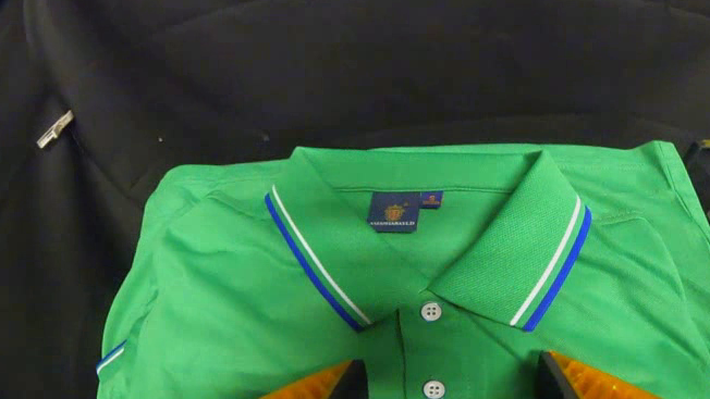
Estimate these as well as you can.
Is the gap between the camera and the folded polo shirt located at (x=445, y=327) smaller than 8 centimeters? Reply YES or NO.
NO.

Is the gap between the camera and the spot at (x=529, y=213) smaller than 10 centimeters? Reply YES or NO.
NO.

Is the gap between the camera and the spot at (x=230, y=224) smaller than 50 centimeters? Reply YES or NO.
YES.

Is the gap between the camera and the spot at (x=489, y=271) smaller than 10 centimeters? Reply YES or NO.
NO.

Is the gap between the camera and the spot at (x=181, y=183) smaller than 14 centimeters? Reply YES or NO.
NO.

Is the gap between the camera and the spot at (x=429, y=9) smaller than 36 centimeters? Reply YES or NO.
NO.

